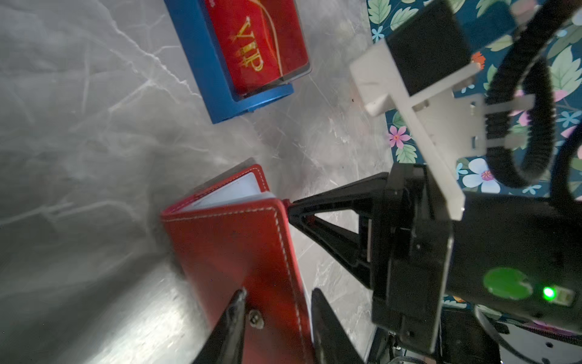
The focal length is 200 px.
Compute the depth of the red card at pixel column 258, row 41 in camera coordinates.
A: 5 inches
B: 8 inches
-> A
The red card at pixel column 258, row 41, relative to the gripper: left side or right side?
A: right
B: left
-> B
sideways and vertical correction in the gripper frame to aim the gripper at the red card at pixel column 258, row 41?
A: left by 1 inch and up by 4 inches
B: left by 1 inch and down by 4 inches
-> A
